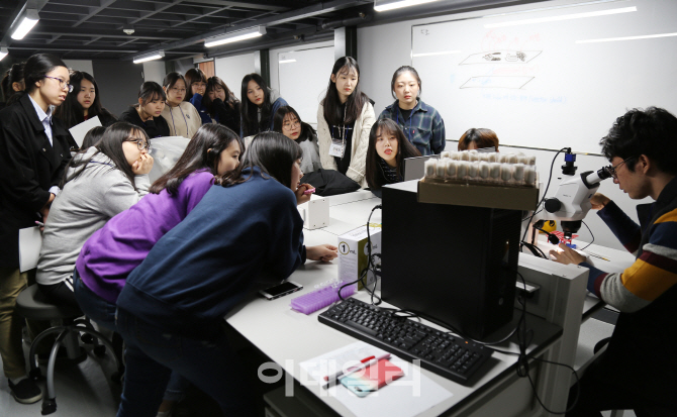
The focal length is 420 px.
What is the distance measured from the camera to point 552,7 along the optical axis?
322 cm

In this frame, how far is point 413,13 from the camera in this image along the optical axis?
4.19m

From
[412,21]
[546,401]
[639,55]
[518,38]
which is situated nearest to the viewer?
[546,401]

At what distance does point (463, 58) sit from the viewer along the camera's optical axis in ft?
12.7

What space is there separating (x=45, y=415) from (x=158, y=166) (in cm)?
145

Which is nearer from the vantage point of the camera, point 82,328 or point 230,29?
point 82,328

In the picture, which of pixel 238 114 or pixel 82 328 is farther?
pixel 238 114

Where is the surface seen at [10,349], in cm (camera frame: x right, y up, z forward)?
(-159, -68, 205)

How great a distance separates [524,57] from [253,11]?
3.46m

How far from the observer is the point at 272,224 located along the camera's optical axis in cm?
133

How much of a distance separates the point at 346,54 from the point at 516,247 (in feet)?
13.8

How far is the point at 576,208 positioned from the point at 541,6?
2.37 meters

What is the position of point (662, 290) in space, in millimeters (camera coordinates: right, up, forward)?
(940, -238, 1232)

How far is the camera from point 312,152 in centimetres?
381

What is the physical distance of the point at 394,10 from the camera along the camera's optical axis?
4355 millimetres

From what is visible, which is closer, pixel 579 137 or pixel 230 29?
pixel 579 137

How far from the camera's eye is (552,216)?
66.3 inches

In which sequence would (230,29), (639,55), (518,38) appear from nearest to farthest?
(639,55) < (518,38) < (230,29)

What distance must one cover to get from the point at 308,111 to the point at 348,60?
269 centimetres

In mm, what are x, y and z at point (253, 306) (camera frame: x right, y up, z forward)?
(-288, -330, 1431)

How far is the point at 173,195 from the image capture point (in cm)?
160

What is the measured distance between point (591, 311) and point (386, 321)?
0.73 metres

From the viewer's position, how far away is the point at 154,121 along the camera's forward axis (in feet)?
12.3
